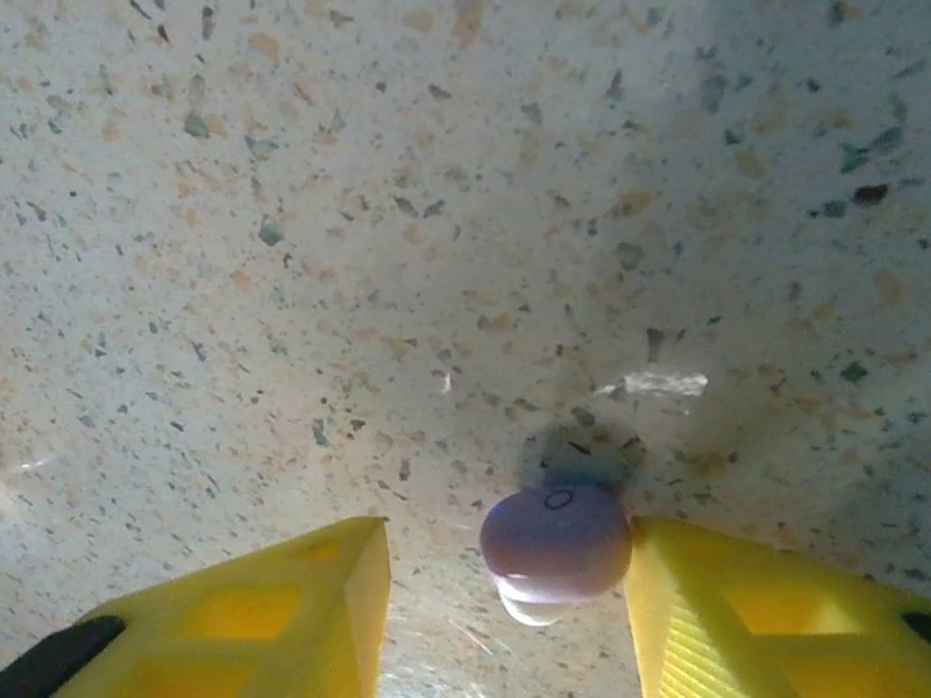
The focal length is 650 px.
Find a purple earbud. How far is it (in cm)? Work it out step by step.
Position in the image: (555, 541)
Endpoints: (490, 576), (628, 514)
Span in the image = √((628 - 490)² + (576 - 514)²) = 151 px
True span ≈ 2.0 cm
Depth = focal length × true span / span in the image = 650 × 2.0 / 151 = 8.6 cm
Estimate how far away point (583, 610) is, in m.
0.106
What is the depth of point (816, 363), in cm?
7.2
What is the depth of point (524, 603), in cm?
9.3
